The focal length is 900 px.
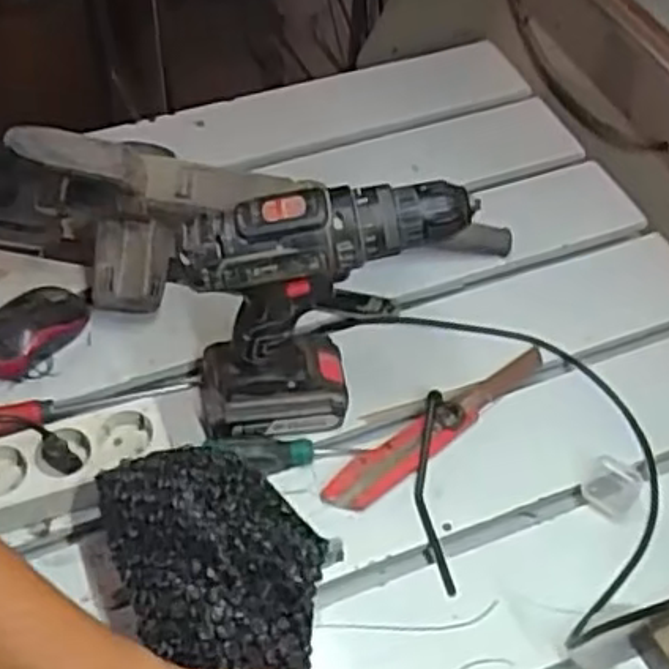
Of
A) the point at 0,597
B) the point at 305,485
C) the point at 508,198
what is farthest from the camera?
the point at 508,198

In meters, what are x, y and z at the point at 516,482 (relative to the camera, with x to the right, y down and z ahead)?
(0.133, 0.107, 0.671)

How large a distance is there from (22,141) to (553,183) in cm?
50.0

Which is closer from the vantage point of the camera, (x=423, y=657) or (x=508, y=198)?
(x=423, y=657)

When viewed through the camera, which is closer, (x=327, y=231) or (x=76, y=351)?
(x=327, y=231)

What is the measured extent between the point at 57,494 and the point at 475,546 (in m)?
0.29

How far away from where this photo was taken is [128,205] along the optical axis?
0.67 m

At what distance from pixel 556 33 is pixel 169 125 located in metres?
0.54

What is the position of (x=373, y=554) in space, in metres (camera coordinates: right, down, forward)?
(0.026, 0.152, 0.636)

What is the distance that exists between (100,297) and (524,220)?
0.39m

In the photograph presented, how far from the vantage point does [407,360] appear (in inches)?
28.34

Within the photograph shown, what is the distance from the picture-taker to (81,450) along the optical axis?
0.64 metres

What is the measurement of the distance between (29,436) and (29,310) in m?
0.12

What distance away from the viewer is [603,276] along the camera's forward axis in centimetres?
80.6

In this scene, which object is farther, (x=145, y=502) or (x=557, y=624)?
(x=557, y=624)

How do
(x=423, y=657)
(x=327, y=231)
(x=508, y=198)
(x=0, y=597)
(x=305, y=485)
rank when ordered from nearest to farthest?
(x=0, y=597) → (x=327, y=231) → (x=423, y=657) → (x=305, y=485) → (x=508, y=198)

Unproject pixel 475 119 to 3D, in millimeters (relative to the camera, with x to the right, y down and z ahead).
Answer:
(145, -222, 922)

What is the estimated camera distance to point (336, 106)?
92.6 centimetres

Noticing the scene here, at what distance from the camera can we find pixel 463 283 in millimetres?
786

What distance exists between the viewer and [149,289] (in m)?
0.70

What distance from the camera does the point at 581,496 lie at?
669 mm

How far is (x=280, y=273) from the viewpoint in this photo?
551 mm

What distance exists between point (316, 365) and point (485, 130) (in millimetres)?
374
